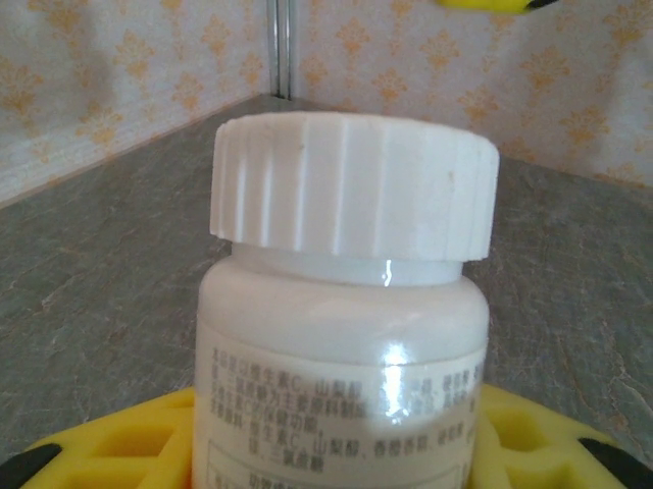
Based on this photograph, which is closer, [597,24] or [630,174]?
[597,24]

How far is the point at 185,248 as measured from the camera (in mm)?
356

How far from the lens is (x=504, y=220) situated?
0.411 meters

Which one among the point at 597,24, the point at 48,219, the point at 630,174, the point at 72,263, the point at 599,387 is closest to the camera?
the point at 599,387

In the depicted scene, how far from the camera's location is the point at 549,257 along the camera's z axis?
1.207 feet

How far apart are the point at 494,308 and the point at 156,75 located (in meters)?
0.482

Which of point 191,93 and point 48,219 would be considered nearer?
point 48,219

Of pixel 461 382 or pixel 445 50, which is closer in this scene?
pixel 461 382

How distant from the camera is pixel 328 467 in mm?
49

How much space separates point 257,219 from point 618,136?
24.80 inches

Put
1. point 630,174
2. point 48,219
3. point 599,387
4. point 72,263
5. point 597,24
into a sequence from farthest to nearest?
point 630,174 → point 597,24 → point 48,219 → point 72,263 → point 599,387

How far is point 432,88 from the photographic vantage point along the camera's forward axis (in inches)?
23.91

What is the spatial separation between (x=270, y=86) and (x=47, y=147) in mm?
401

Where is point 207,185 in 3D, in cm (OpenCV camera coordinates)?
(-12.5, -6.5, 43.9)

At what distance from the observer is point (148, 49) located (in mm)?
491

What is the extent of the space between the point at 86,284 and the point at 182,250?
79 millimetres

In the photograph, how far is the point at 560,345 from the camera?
288 mm

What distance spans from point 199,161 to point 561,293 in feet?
1.327

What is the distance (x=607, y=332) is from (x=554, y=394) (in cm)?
8.4

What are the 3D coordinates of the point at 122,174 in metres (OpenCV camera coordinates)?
(-0.225, -0.080, 0.453)

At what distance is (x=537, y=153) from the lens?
1.904ft

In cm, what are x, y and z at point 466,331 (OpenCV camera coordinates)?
(2.0, 1.2, 5.5)

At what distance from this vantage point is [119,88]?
1.561 ft
